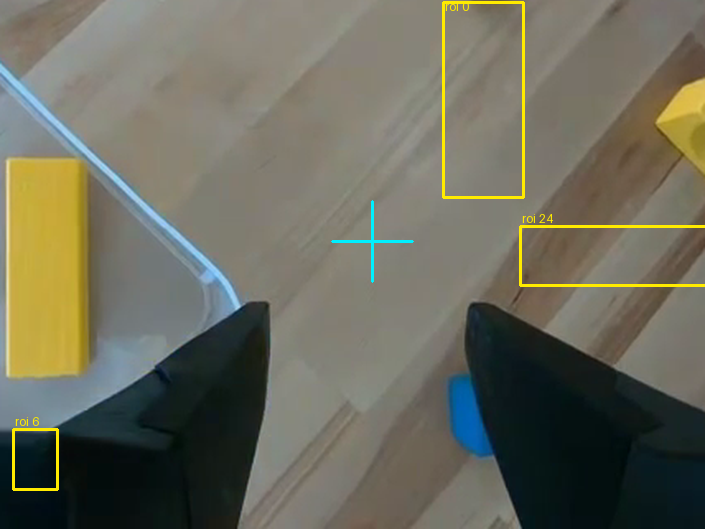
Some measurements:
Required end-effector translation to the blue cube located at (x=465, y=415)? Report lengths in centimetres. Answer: Right by 5.6cm, down by 11.5cm, forward by 11.8cm.
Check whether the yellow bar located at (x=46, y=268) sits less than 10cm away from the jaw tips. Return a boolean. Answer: False
